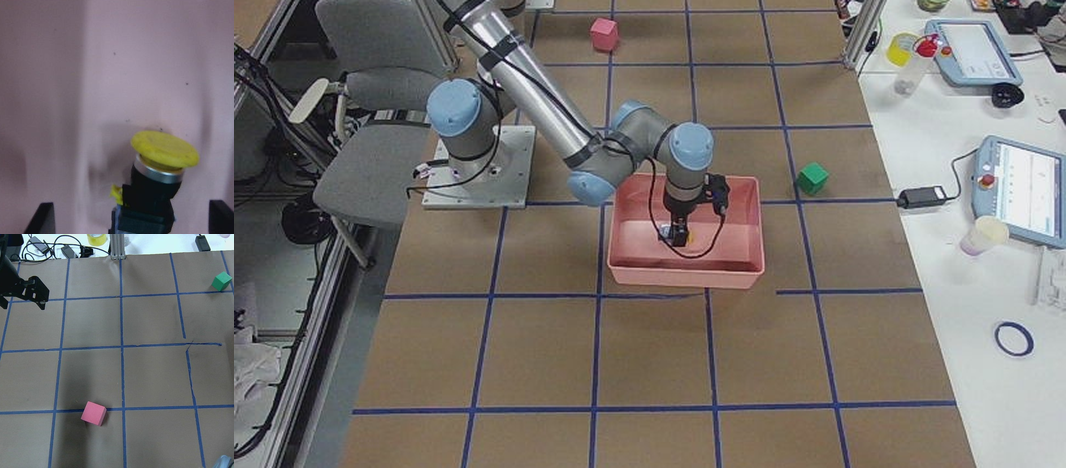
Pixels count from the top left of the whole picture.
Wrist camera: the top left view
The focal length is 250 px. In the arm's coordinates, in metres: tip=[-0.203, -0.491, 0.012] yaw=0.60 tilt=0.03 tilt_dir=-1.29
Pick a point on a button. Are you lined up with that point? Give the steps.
Button: pixel (157, 180)
Spot straight below the gripper: (129, 207)
Error right in the image ≈ 0.013 m
Error up in the image ≈ 0.026 m
Image right, in the arm's axes = (cos(yaw), sin(yaw)) = (cos(0.60), sin(0.60)) = (0.825, 0.565)
Image up, in the arm's axes = (-sin(yaw), cos(yaw)) = (-0.565, 0.825)
Move = error right × image right + error up × image up = 0.013 × (0.825, 0.565) + 0.026 × (-0.565, 0.825) = (-0.004, 0.029) m
Target = tip + move = (-0.203, -0.491) + (-0.004, 0.029) = (-0.207, -0.462) m
Length of the move = √((-0.004)² + 0.029²) = 0.029 m
Lined up (within 0.02 m)? 0.029 ≥ 0.02, so no
